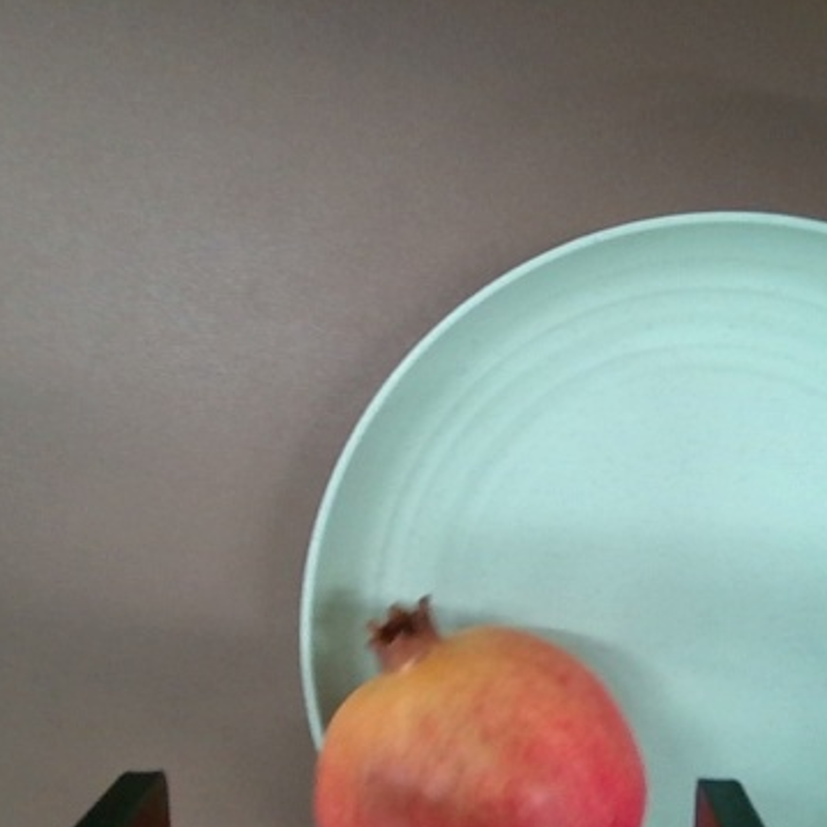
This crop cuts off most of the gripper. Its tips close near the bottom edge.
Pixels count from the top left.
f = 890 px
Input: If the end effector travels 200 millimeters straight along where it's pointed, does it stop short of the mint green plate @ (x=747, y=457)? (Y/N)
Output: N
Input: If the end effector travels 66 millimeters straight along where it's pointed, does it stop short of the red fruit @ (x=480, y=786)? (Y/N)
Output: N
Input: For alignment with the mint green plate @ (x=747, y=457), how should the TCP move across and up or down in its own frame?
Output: 8.4 centimeters right / 5.3 centimeters up
